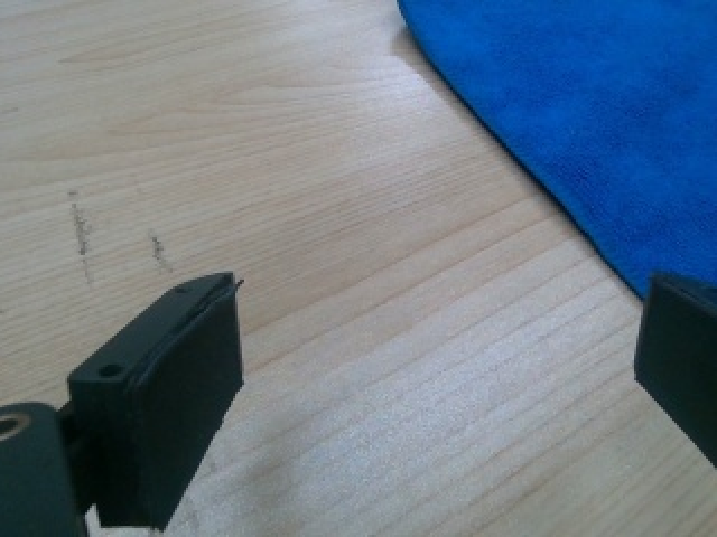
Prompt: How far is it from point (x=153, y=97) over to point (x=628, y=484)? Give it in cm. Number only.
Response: 21.1

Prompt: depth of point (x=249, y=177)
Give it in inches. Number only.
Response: 6.9

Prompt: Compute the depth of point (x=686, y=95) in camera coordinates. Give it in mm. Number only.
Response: 195

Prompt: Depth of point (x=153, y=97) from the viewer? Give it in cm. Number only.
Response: 20.0

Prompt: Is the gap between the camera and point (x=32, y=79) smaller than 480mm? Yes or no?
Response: Yes.

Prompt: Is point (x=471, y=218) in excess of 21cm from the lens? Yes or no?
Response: No.

